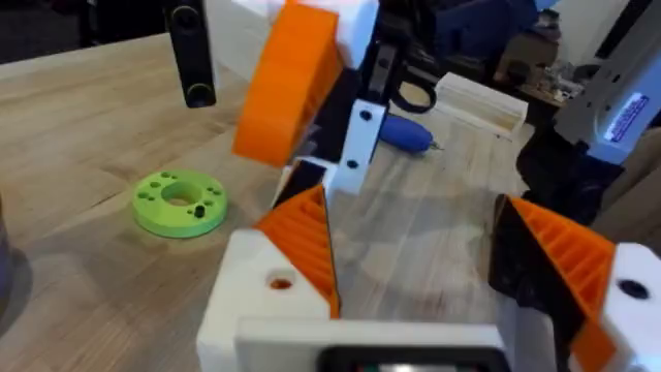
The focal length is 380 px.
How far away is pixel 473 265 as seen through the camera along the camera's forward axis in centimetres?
42.7

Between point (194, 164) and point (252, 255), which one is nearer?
point (252, 255)

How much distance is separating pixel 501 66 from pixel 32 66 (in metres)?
1.63

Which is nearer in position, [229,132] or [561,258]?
[561,258]

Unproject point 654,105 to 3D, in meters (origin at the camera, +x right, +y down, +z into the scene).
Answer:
(0.283, -0.073, 0.326)

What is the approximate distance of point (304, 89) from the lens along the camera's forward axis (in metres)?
0.12

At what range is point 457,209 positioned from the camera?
51.0cm

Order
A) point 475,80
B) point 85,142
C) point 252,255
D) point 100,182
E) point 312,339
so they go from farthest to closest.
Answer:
point 475,80 → point 85,142 → point 100,182 → point 252,255 → point 312,339

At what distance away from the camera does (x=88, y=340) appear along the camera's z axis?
0.27 metres

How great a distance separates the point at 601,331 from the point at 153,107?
1.833 feet

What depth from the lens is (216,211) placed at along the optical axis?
0.37 m

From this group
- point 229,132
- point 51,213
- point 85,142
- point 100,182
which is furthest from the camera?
point 229,132

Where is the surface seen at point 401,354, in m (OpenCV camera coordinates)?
(0.016, 0.036, 0.082)

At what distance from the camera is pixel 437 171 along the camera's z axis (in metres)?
0.58

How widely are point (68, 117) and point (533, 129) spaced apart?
2.867 feet

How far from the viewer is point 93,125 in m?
0.47

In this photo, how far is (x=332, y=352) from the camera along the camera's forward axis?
85 millimetres

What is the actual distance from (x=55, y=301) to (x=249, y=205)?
0.630 feet

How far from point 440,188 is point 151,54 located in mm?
551

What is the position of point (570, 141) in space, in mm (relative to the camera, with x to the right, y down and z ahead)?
(244, -49, 377)

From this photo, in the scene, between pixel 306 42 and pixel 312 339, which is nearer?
pixel 312 339

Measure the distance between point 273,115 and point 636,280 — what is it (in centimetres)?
11.9

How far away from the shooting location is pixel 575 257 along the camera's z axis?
12.3 centimetres
